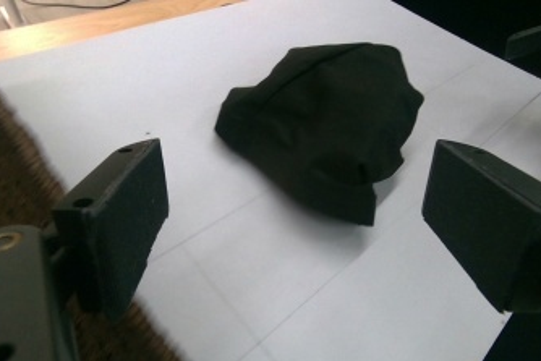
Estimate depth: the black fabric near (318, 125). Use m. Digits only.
0.278
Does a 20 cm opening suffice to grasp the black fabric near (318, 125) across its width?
Yes.
